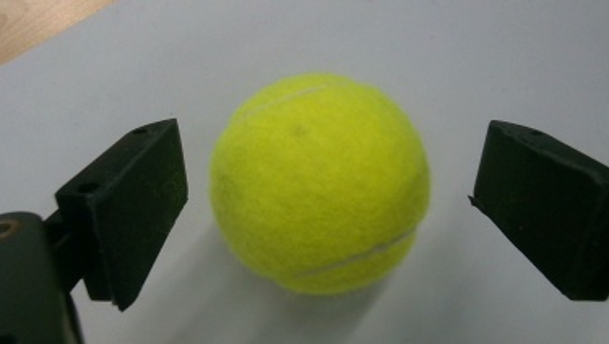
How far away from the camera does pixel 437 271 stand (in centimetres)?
13.5

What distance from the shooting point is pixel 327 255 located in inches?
3.39

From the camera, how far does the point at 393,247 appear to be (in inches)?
3.64

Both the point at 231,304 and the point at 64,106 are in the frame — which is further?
the point at 64,106

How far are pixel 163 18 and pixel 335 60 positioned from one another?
0.088m

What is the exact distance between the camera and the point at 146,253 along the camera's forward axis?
0.081m

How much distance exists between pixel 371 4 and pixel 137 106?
13.0 centimetres

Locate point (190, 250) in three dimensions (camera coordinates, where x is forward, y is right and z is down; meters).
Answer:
(0.132, -0.042, 0.029)

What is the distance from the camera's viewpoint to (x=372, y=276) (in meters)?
0.099

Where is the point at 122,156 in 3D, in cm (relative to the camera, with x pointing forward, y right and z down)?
(7.8, -4.0, -0.3)

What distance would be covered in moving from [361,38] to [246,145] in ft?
0.387

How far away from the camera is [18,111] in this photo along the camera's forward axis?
0.493ft

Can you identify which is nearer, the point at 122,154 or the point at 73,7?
the point at 122,154

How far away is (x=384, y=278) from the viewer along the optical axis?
13.3 centimetres

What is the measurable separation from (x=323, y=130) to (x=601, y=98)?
6.87 inches

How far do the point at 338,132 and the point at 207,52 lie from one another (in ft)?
0.364

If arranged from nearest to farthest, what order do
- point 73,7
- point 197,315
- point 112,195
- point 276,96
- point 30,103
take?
point 112,195, point 276,96, point 197,315, point 30,103, point 73,7

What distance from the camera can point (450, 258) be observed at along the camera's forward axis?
138mm

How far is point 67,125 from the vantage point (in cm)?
14.9

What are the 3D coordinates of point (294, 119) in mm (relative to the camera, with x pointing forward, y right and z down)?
(85, -2, -13)

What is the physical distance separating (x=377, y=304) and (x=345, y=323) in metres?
0.014

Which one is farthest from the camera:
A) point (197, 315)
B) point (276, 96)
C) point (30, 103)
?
point (30, 103)

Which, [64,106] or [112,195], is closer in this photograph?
[112,195]
